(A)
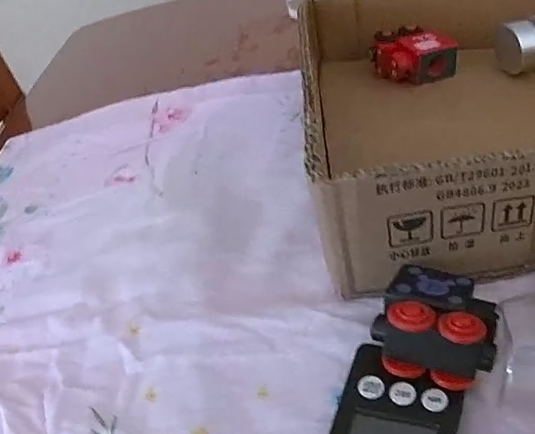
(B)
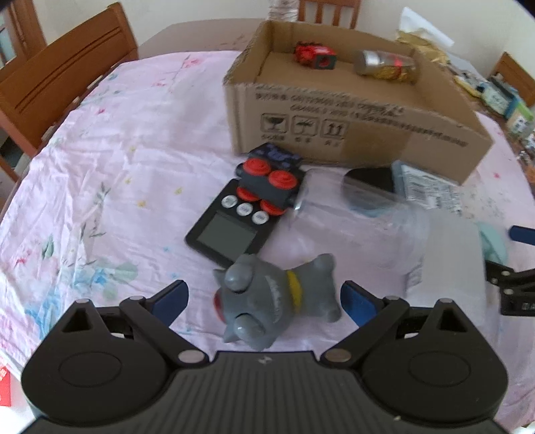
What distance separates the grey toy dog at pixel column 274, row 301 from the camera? 0.124 m.
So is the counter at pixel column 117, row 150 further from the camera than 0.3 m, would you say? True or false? False.
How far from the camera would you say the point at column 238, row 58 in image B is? 0.183 m.
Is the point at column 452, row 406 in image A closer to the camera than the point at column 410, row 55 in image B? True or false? True.
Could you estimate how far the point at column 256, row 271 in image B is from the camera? 0.131 m.
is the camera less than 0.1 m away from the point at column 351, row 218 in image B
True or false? False.
